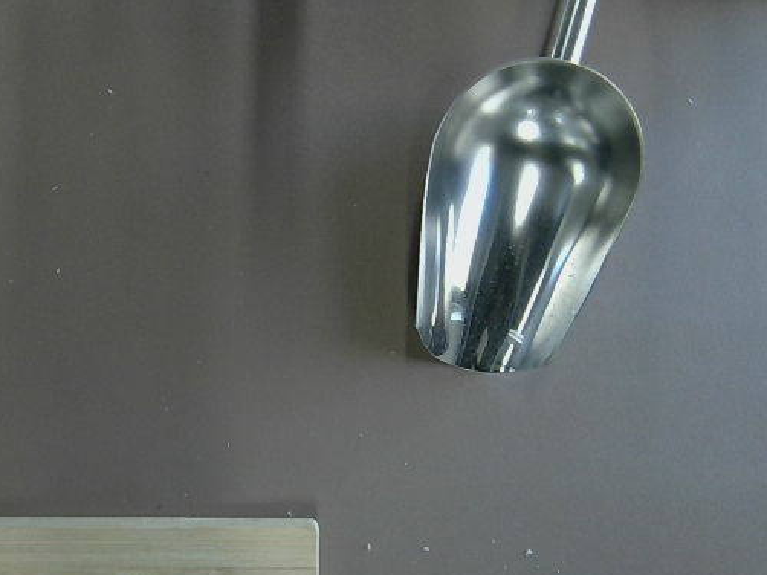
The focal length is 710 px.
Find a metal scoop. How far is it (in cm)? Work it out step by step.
Pixel: (527, 214)
Opposite edges: (431, 149), (639, 181)
Size in pixels = sqrt((639 - 431)**2 + (181 - 149)**2) = 210 px
Real size ~ 9.6 cm
Distance from the camera = focal length * real size / size in pixels = 710 * 9.6 / 210 = 32.5 cm
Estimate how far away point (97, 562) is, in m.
0.337
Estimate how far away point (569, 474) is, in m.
0.357
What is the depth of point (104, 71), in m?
0.363
